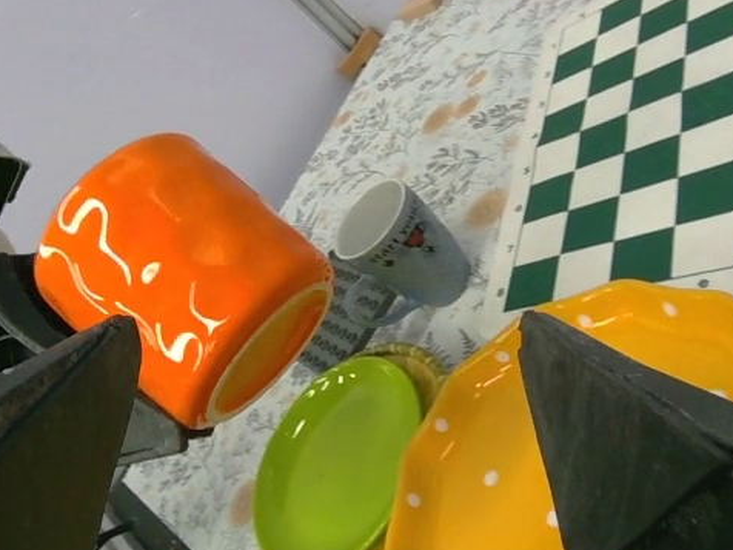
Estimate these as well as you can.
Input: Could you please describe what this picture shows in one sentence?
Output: A tilted view from a gripper's camera shows a table with a floral-patterned covering, holding a light-coloured mug, a green plate, a yellow dish with white dots and a green-and-white checkered board, with a shiny orange mug against dark equipment at the left.
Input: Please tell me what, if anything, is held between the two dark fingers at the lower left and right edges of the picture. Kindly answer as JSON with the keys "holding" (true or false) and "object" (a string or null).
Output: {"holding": false, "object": null}
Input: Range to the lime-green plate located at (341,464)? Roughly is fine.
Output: About 46 cm.
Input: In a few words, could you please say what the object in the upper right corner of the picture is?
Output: A green-and-white chessboard
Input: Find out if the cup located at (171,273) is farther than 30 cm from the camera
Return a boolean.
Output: False
